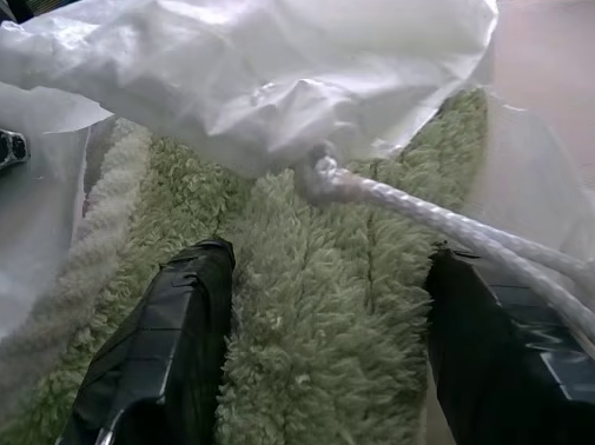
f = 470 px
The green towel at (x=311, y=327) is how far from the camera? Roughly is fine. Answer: About 3 inches.
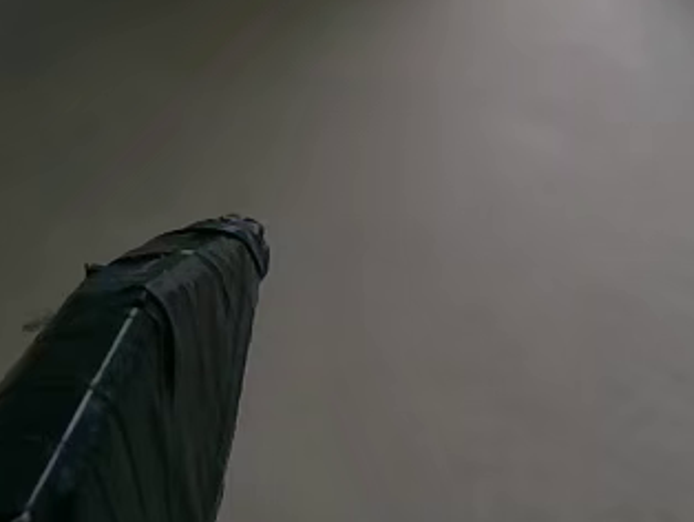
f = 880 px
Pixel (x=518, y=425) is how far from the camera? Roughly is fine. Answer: About 7 inches.
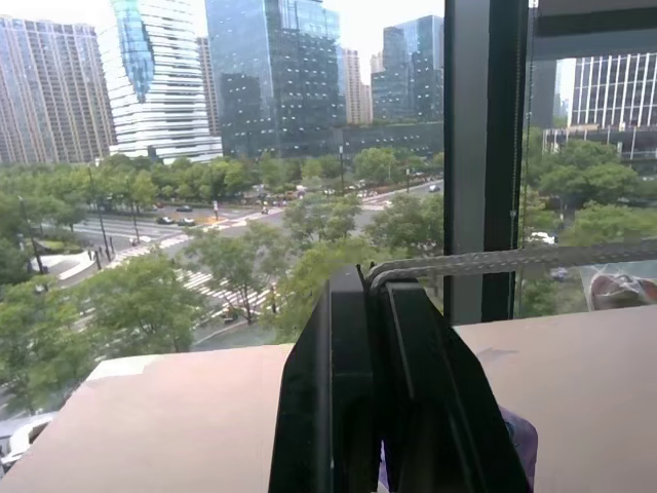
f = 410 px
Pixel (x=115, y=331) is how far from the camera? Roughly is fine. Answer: About 35 inches.
